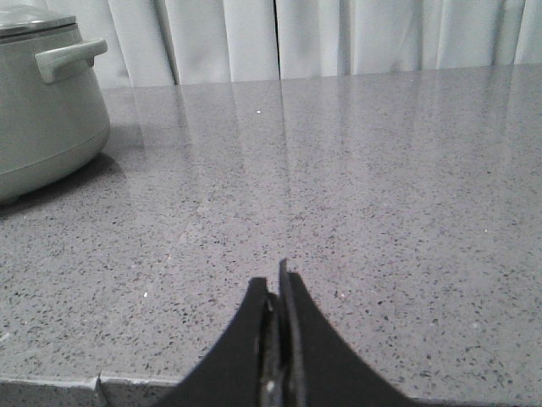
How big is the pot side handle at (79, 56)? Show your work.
Physical size ≈ 6.0 cm
Edge pixels: (39, 69), (106, 49)
Apparent size = sqrt((106 - 39)^2 + (69 - 49)^2) = 70 px
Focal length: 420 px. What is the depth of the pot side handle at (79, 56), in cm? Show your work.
Depth = focal length * physical size / apparent size = 420 * 6.0 / 70 = 36.0 cm
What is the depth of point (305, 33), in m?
0.718
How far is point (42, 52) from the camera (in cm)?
35.1
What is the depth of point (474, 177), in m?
0.348
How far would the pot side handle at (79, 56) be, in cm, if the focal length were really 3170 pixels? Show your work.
Depth = focal length * physical size / apparent size = 3170 * 6.0 / 70 = 271.7 cm
